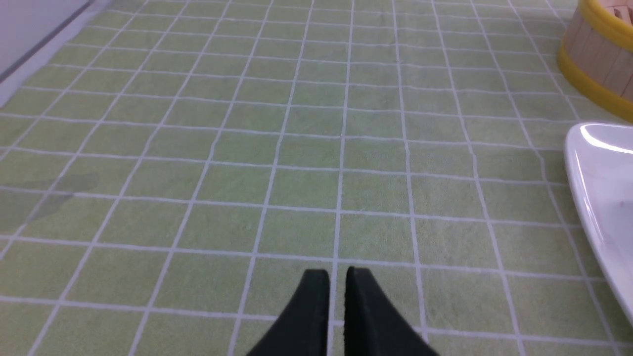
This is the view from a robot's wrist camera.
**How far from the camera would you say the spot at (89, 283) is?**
25.6 cm

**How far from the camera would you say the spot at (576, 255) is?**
27.7 cm

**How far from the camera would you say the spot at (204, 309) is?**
24.5 cm

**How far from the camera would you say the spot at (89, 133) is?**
35.2 cm

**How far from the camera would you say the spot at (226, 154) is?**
34.0 cm

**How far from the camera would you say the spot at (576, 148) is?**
32.0 cm

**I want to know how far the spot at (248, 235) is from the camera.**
28.3 cm

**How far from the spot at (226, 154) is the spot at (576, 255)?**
24.7 cm

